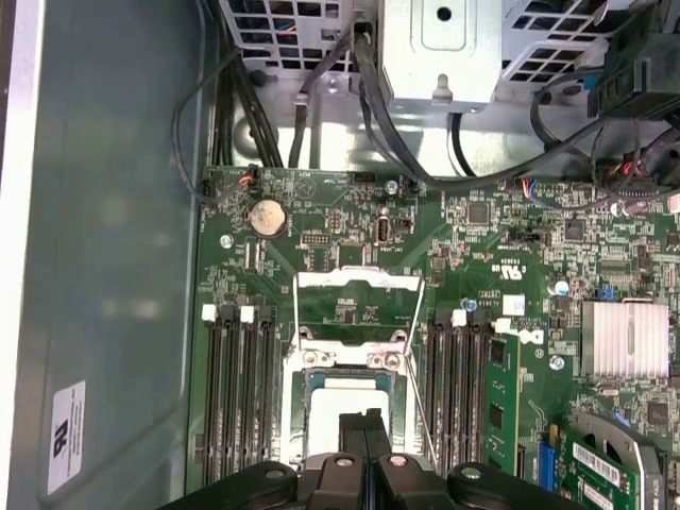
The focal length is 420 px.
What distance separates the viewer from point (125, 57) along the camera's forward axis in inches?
6.18

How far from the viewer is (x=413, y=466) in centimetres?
10.6

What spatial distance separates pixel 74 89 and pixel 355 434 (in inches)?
5.40

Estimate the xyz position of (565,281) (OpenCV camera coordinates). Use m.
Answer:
(0.134, 0.013, 0.246)

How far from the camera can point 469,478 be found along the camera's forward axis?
103mm

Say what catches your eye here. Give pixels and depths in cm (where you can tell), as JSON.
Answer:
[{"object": "cpu cover", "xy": [356, 278], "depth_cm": 24.1}, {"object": "thin wire lever", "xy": [422, 415]}]

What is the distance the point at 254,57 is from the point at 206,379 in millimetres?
187

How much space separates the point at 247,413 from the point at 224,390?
1.8cm

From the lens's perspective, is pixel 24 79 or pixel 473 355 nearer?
pixel 24 79

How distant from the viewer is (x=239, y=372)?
23.8cm

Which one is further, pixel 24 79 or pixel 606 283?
pixel 606 283

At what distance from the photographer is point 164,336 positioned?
0.673 ft

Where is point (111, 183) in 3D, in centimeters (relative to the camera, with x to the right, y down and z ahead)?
(-8.2, -2.7, 15.1)

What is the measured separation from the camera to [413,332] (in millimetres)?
243

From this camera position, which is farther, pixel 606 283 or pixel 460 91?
pixel 606 283

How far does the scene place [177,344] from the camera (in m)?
0.225

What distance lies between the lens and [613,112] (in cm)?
19.8

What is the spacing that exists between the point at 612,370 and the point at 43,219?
0.901ft
